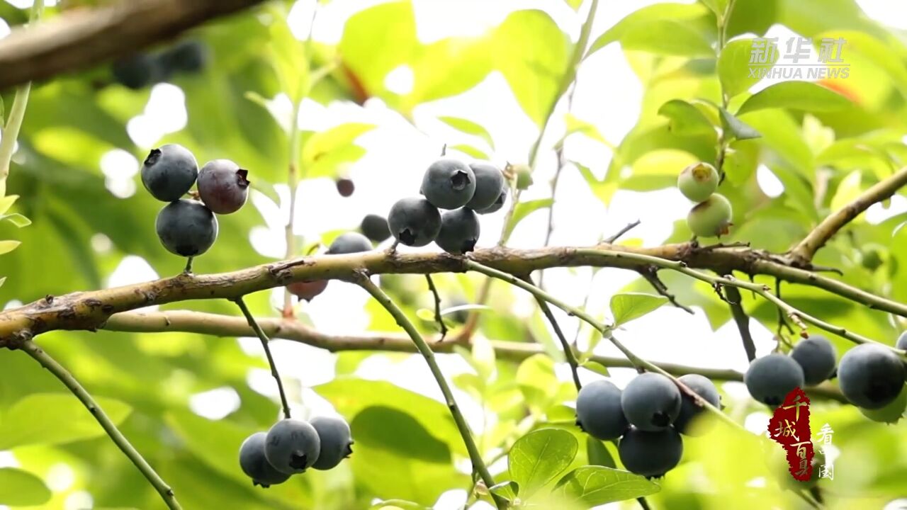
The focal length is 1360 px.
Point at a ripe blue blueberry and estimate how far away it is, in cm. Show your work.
Position in the image: (773, 378)
Edge pixels: (747, 387), (802, 368)
Size in pixels = √((802 − 747)² + (387 − 368)²) = 58 px
Physical size ≈ 1.4 cm
Distance from the camera = focal length × physical size / size in pixels = 1360 × 1.4 / 58 = 32.8 cm
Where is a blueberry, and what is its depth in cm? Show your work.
Position in the image: (650, 451)
Edge pixels: (618, 451), (682, 451)
Size in pixels = 682 − 618 = 64 px
Physical size ≈ 1.5 cm
Distance from the camera = focal length × physical size / size in pixels = 1360 × 1.5 / 64 = 31.9 cm
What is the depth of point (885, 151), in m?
0.39
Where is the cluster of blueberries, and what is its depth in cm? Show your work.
Position in the image: (426, 215)
Edge pixels: (287, 286), (502, 177)
Size in pixels = √((502 − 287)² + (286 − 177)²) = 241 px
Physical size ≈ 5.5 cm
Distance from the camera = focal length × physical size / size in pixels = 1360 × 5.5 / 241 = 31.0 cm
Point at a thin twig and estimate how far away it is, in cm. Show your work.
Position in the image: (266, 352)
Edge pixels: (240, 297), (289, 417)
Size in pixels = √((289 − 240)² + (417 − 297)²) = 130 px
Physical size ≈ 2.9 cm
Distance from the camera = focal length × physical size / size in pixels = 1360 × 2.9 / 130 = 30.3 cm
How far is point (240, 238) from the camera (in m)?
0.45
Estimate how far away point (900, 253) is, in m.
0.39
